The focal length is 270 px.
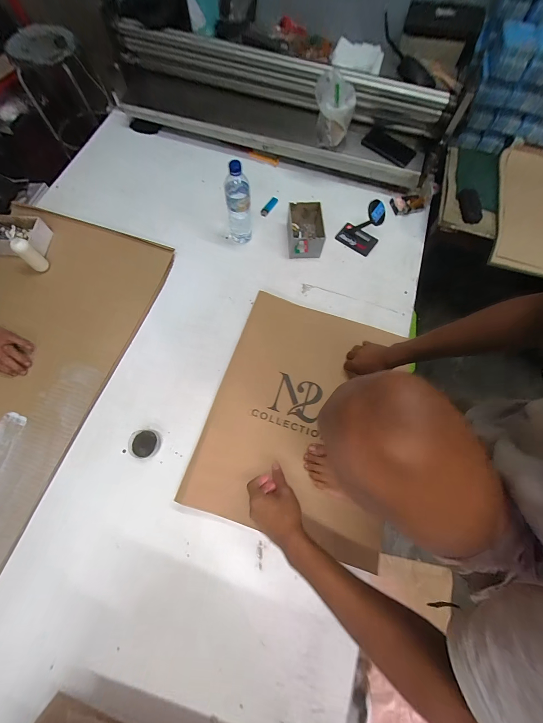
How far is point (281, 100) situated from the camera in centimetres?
87.2

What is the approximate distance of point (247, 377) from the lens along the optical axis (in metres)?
0.67

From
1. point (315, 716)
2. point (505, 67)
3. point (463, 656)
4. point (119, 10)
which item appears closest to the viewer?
point (463, 656)

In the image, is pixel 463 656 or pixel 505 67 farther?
pixel 505 67

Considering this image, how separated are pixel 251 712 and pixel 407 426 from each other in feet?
2.12

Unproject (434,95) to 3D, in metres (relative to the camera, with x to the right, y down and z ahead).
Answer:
(0.428, -0.698, 0.714)

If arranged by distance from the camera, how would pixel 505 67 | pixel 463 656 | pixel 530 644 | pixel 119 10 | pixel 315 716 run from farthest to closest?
1. pixel 119 10
2. pixel 505 67
3. pixel 315 716
4. pixel 463 656
5. pixel 530 644

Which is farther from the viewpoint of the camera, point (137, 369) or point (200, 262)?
point (200, 262)

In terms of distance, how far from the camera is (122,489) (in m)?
0.61

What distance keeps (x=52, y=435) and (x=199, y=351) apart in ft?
1.25

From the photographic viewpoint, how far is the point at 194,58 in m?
0.79

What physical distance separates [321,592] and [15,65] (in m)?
1.91

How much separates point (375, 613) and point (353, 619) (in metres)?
0.03

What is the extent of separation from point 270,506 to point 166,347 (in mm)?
483

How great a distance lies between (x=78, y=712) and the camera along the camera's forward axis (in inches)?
16.61

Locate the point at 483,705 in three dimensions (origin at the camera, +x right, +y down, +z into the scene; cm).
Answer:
(16.1, 26.2, 20.7)

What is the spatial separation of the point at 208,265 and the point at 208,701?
94.6 cm

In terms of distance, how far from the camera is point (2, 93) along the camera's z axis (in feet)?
3.58

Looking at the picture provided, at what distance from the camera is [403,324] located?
2.502ft

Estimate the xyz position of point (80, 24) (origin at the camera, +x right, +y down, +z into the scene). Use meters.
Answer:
(-0.674, -1.194, 0.961)

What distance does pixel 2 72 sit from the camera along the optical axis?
3.444ft

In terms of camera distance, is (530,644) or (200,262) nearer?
(530,644)

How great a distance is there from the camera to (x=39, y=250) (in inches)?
29.10
